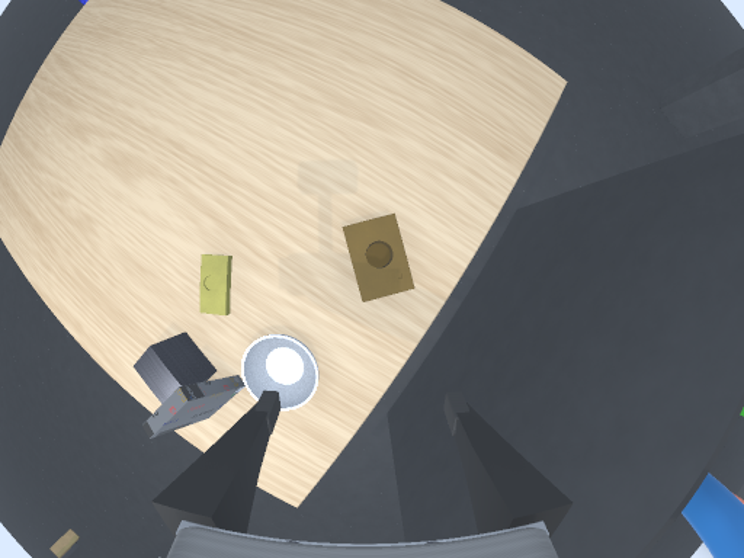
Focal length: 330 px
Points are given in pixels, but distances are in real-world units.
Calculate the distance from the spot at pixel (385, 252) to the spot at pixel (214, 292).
around 237 mm

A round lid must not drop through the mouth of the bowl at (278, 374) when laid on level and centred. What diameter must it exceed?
around 97 mm

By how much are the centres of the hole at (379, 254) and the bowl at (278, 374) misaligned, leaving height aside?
around 197 mm

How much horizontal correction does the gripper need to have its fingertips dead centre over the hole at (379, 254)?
around 78 mm

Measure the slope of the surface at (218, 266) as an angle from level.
around 1 deg

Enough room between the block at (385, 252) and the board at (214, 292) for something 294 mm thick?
no

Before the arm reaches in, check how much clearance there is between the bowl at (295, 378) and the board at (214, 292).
around 56 mm

